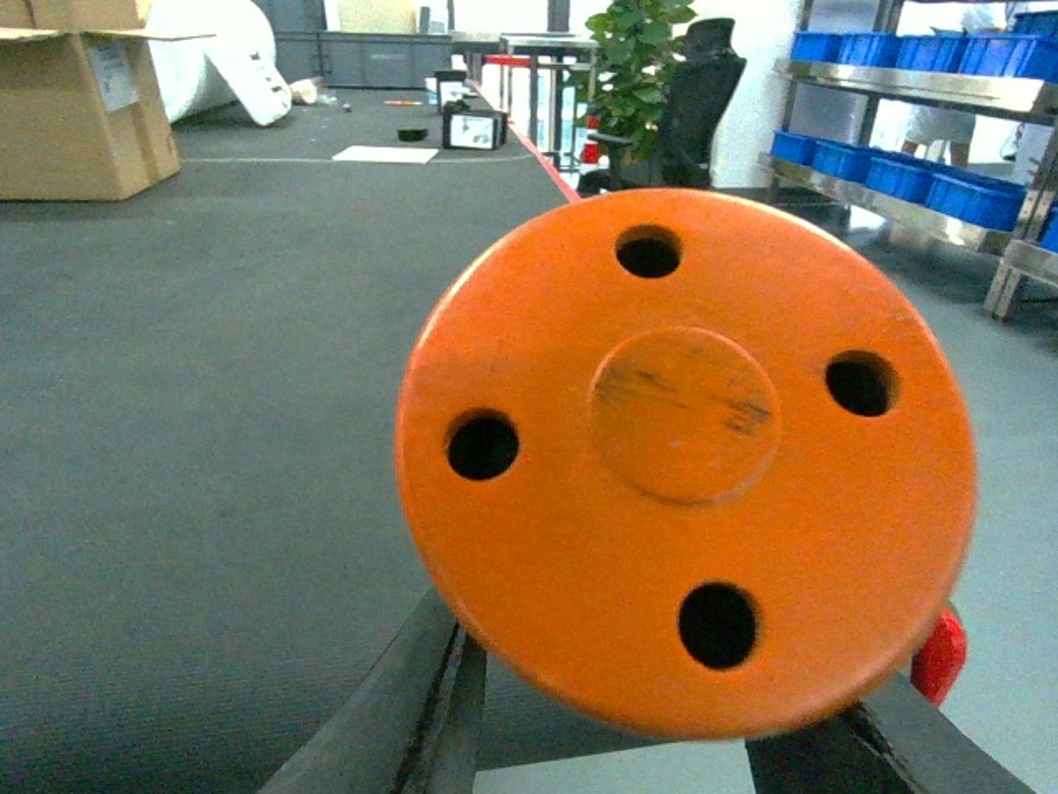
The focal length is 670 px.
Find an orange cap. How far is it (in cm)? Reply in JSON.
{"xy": [688, 467], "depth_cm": 7.3}
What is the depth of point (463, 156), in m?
1.50
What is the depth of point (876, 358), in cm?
7.3
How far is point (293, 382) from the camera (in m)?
0.59
